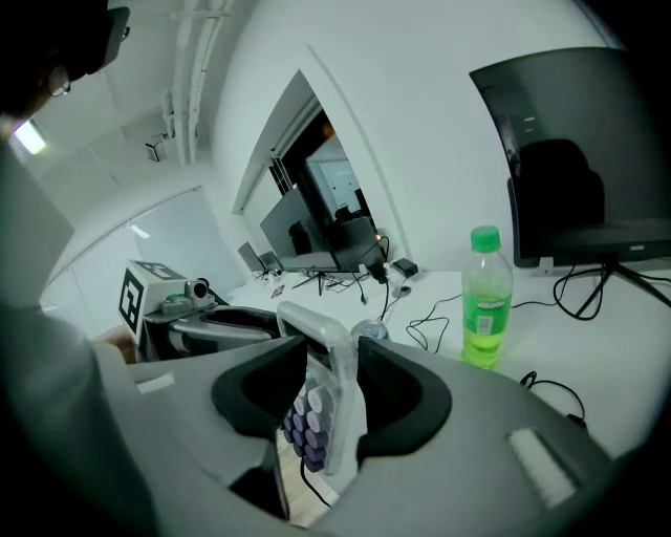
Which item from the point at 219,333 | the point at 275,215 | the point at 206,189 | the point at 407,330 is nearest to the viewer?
the point at 219,333

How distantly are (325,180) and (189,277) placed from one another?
87.24 inches

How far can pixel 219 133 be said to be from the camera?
4.043ft

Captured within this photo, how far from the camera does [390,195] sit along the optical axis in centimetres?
54.8

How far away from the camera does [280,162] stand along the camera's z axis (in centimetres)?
110.5

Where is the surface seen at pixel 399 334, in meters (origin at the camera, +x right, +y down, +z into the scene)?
(0.156, 0.169, 0.347)

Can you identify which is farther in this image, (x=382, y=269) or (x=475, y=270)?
(x=382, y=269)

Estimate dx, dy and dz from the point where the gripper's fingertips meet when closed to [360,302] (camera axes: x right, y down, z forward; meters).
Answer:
(0.095, 0.084, 0.440)

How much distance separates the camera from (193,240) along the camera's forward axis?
177.4cm

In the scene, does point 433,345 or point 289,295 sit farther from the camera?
point 289,295

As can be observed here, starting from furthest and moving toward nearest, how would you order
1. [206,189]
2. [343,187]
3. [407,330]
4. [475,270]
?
[206,189], [343,187], [407,330], [475,270]

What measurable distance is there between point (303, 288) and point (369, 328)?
0.72m

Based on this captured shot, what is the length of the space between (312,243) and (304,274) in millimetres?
532

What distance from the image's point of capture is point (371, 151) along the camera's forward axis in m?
0.50

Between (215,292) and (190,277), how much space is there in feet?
1.36

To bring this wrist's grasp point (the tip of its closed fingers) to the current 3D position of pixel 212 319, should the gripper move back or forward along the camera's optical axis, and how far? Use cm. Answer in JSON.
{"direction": "forward", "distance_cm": 3.9}

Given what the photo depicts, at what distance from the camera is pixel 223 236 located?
2.03 metres

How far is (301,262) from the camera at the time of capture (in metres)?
0.83

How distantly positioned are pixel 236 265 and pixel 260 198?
3.797 ft

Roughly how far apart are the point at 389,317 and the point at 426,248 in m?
0.32

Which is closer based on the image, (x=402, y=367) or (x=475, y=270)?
(x=402, y=367)

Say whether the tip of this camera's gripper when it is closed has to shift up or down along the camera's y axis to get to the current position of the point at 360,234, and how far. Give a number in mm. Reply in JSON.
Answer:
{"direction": "up", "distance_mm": 170}

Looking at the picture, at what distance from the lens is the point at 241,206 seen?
6.425 ft

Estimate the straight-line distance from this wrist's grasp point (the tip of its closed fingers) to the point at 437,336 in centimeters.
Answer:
31.0

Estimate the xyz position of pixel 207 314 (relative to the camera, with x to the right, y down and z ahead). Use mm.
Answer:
(-141, 55, 142)

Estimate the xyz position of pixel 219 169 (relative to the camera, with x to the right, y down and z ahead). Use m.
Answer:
(-1.543, -1.262, 1.656)

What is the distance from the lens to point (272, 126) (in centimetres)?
78.2
